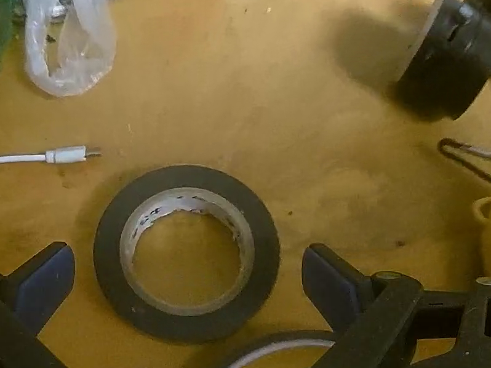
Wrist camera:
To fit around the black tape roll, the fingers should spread 6cm.
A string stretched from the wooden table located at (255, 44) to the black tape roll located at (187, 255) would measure 10cm.
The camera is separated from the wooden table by 20cm.
